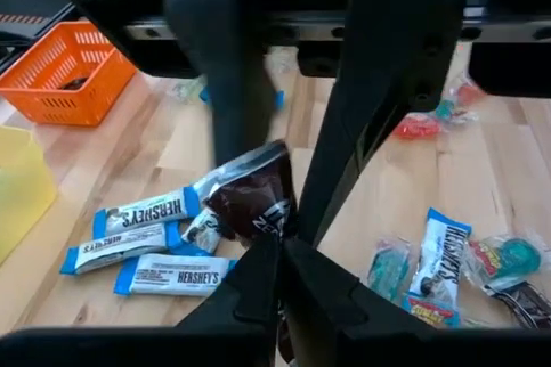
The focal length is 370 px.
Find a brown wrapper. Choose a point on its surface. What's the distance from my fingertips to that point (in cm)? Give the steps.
Where the fingertips would meet: pixel (281, 250), depth ≈ 11.0 cm
Brown wrapper: pixel (250, 197), depth ≈ 10.9 cm
Ahead = object depth − fingertip depth = 10.9 − 11.0 = -0.1 cm
Right of the fingertips ≈ -0.9 cm
Down from the fingertips ≈ -1.5 cm
Distance = √(ahead² + right² + down²) = √((-0.1)² + (-0.9)² + (-1.5)²) = 1.8 cm
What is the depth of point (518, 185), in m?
0.31
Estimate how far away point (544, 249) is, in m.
0.27
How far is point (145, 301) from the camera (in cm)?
27.1
